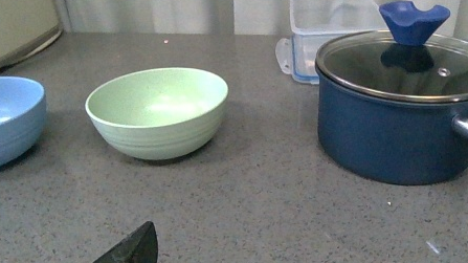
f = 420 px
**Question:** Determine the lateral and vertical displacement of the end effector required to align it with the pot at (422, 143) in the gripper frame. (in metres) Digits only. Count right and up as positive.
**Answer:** [0.103, -0.104]

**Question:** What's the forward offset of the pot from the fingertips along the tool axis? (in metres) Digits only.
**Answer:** 0.221

